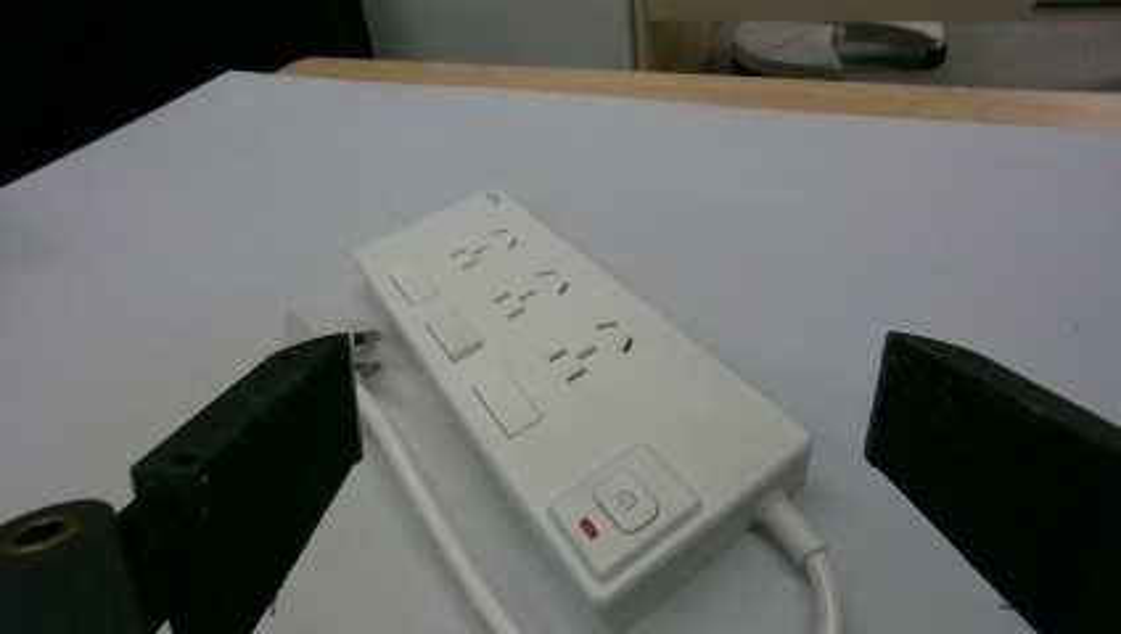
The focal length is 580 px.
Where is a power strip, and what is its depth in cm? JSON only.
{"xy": [635, 447], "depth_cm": 18.2}
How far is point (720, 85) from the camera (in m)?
0.460
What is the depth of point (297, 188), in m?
0.401
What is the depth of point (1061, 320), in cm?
22.4
